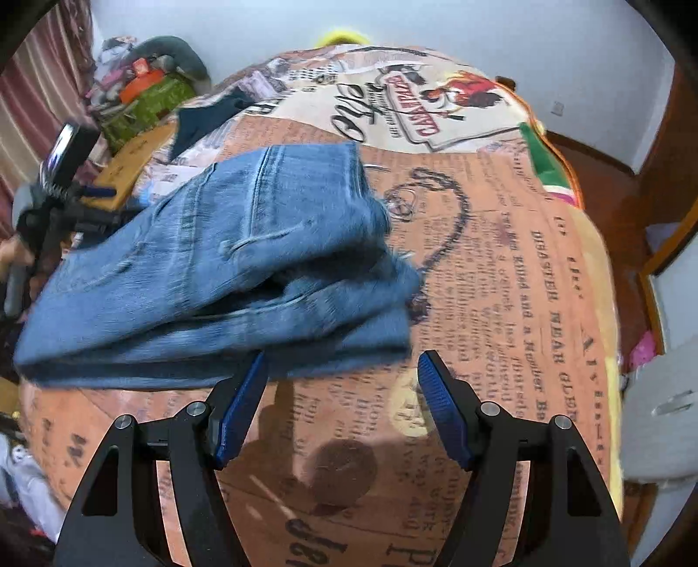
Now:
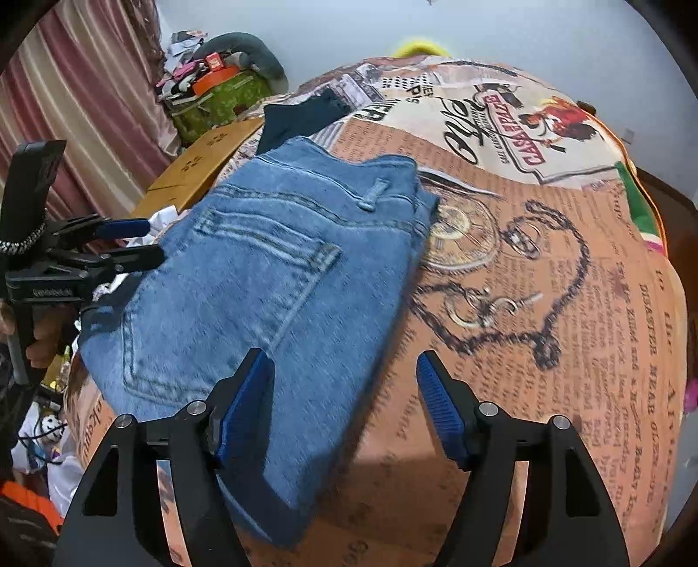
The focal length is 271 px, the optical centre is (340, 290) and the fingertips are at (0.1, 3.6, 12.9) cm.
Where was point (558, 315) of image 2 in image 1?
[430, 271]
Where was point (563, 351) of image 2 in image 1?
[434, 305]
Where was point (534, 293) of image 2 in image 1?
[403, 252]
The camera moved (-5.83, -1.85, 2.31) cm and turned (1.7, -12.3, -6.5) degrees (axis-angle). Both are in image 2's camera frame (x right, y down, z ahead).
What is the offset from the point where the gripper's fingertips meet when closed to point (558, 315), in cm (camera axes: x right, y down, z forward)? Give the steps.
In image 1: (430, 271)
Lens distortion: too large to triangulate
Estimated depth ≈ 15.8 cm
Right of the camera ≈ 16.9 cm
Down from the camera ≈ 2.0 cm
Offset = (right, down, depth) − fingertips = (16.9, 2.0, 15.8) − (0.1, 3.6, 12.9) = (16.8, -1.6, 2.9) cm
Between the fingers? no
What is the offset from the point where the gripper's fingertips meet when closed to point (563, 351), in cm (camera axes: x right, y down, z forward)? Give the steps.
In image 1: (434, 305)
Lens distortion: too large to triangulate
Estimated depth ≈ 13.9 cm
Right of the camera ≈ 15.9 cm
Down from the camera ≈ 4.4 cm
Offset = (right, down, depth) − fingertips = (15.9, 4.4, 13.9) − (0.1, 3.6, 12.9) = (15.8, 0.8, 1.0) cm
Between the fingers? no
